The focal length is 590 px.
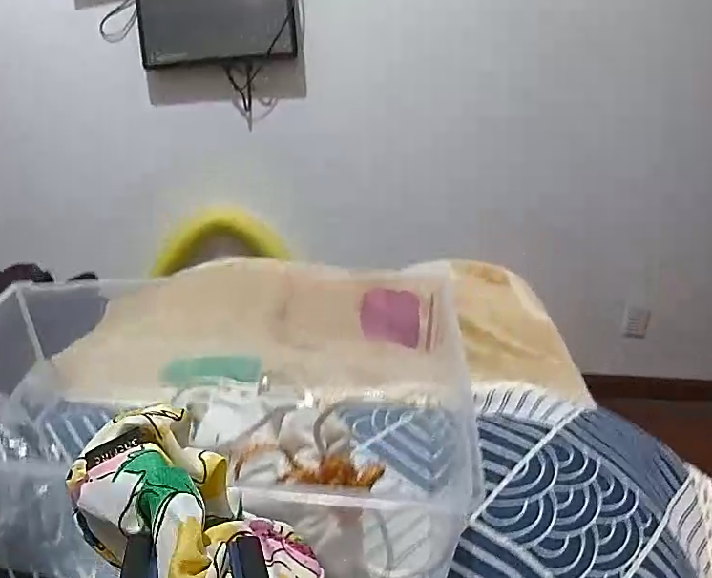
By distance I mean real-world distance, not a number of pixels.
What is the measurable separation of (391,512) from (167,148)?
153.0 centimetres

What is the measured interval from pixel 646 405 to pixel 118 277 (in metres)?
1.740

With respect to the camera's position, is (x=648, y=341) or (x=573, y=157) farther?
(x=648, y=341)

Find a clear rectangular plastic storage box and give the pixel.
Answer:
[450, 448]

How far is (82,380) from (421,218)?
137.0 centimetres

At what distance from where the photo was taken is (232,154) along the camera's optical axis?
1.560 metres

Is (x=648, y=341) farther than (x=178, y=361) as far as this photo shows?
Yes

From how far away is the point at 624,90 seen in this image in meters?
1.530

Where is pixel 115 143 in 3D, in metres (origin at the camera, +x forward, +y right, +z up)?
(1.519, -0.637, 0.427)

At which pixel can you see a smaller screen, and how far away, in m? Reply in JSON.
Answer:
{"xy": [218, 14], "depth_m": 1.364}

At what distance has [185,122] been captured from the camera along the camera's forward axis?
151.7cm

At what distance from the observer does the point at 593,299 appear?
174.0cm

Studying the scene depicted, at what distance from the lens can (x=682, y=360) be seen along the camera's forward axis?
1.822 meters

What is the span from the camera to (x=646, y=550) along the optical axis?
0.719 ft

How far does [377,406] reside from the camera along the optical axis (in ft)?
1.065

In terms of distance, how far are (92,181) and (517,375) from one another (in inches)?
51.42

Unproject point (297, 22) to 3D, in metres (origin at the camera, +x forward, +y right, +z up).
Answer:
(1.415, -0.106, 0.689)

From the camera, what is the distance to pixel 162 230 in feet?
5.298

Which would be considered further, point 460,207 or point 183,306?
point 460,207
